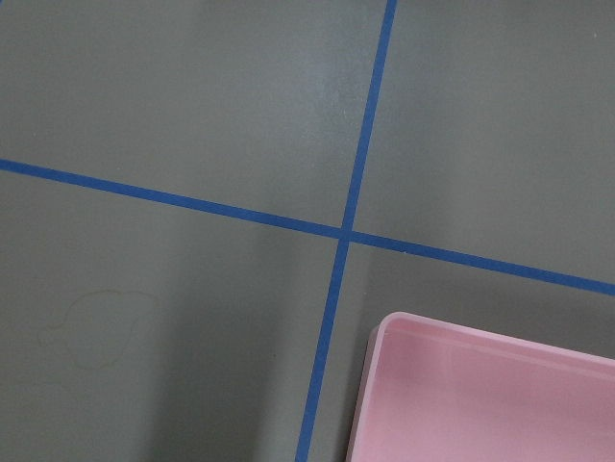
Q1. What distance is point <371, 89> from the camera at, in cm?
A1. 43.9 cm

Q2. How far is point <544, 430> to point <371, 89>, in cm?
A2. 34.4 cm

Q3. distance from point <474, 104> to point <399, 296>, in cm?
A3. 20.4 cm

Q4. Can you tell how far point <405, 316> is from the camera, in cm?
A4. 29.6 cm

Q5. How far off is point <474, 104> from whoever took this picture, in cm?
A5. 43.7 cm

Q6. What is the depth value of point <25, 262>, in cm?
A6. 40.5 cm

